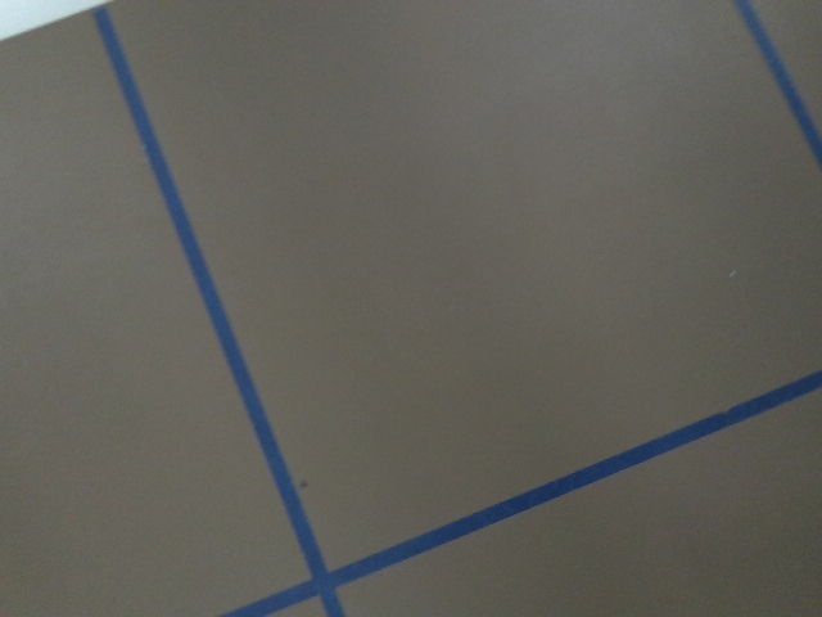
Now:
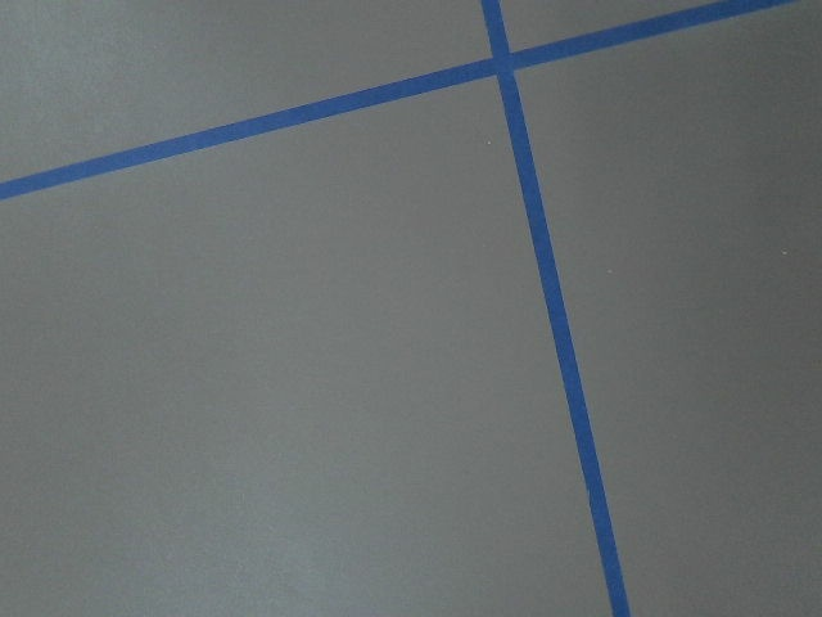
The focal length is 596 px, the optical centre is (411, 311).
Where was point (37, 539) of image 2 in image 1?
out of view
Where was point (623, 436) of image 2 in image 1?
out of view
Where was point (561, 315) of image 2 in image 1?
out of view
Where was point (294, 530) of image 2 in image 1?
out of view
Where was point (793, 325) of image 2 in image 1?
out of view
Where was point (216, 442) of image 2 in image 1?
out of view
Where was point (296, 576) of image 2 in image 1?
out of view
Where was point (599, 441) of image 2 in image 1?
out of view
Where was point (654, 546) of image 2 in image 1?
out of view
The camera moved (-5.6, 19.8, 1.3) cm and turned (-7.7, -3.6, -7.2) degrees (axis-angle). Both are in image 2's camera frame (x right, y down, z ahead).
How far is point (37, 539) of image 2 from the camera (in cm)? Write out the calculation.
Match in image 1: out of view, so can't triangulate
Depth ≈ 38.8 cm
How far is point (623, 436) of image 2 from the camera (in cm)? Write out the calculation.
Match in image 1: out of view, so can't triangulate
Depth ≈ 35.5 cm
